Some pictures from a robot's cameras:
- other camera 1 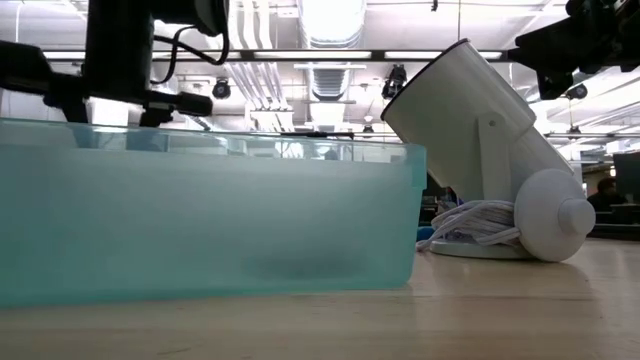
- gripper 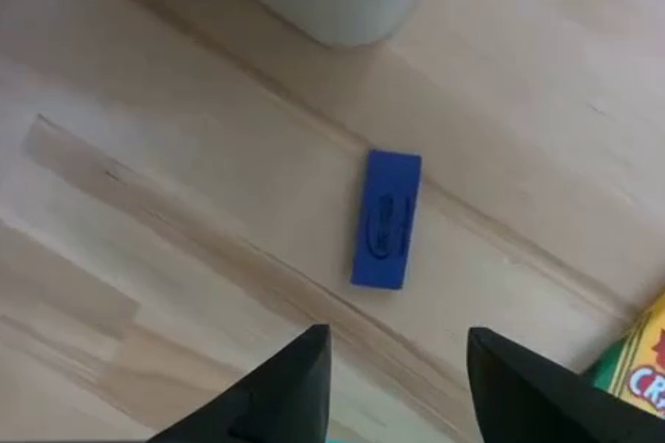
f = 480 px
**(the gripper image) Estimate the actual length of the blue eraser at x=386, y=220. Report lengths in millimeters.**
50 millimeters

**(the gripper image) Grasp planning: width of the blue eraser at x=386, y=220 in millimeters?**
20 millimeters

